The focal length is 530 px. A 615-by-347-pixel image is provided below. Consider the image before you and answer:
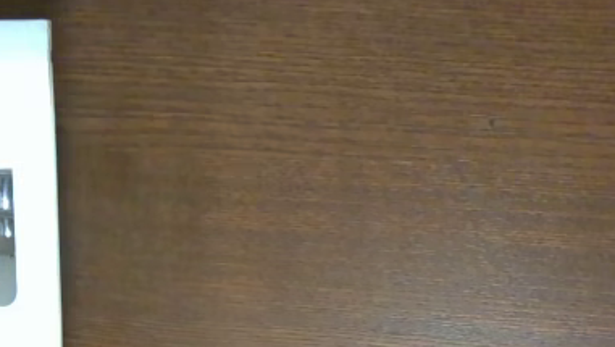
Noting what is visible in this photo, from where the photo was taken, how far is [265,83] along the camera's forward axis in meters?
0.25

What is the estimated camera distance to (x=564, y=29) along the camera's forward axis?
0.24 meters

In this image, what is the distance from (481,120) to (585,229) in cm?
7.0

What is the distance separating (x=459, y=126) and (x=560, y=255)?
0.08 m

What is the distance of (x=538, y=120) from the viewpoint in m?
0.24

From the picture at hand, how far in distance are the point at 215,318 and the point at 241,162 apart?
7.8 cm

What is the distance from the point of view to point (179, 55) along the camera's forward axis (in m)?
0.25

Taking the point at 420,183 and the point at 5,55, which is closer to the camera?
the point at 5,55

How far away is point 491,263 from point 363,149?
8.1 cm

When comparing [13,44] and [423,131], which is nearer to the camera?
[13,44]

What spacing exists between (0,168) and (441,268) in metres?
0.22

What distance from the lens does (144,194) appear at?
0.26 meters

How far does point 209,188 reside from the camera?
25.5 centimetres

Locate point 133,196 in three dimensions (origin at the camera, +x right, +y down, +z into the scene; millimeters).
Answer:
(-86, 11, 258)

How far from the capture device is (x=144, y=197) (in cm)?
25.7

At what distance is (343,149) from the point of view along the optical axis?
0.25m

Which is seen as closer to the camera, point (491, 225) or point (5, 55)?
point (5, 55)

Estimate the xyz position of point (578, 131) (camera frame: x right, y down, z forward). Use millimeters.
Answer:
(125, -19, 242)

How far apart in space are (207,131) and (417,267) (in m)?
0.12

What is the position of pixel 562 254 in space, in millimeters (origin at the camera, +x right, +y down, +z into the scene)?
(119, 38, 243)

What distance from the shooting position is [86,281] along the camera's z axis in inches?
10.26
